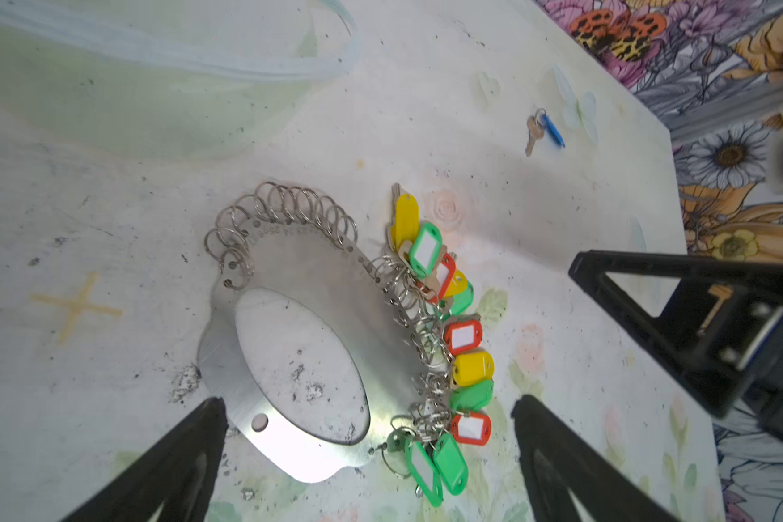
After exchanging the two side halves of this picture, would the left half contain the yellow cross? no
If the arm picks up the green tag located at <470, 400> and sets it down on the yellow cross, is its sideways motion in the image leftward? yes
If you pan a magnifier upward starting at the photo's bottom edge, which of the yellow cross or the green tag located at <470, 400> does it pass over first? the green tag
